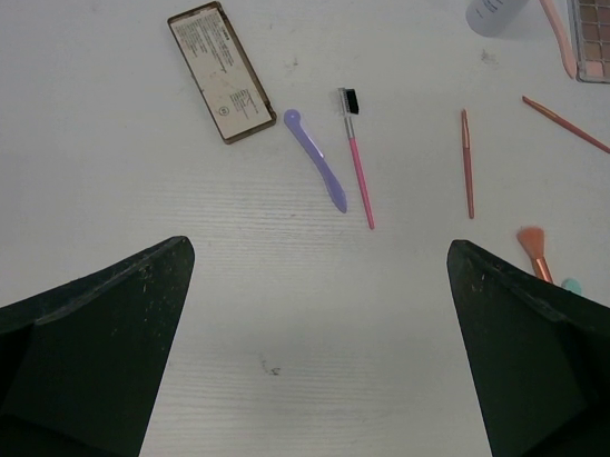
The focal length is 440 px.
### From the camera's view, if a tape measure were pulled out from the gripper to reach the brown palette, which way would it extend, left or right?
left

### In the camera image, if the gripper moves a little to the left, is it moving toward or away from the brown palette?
toward

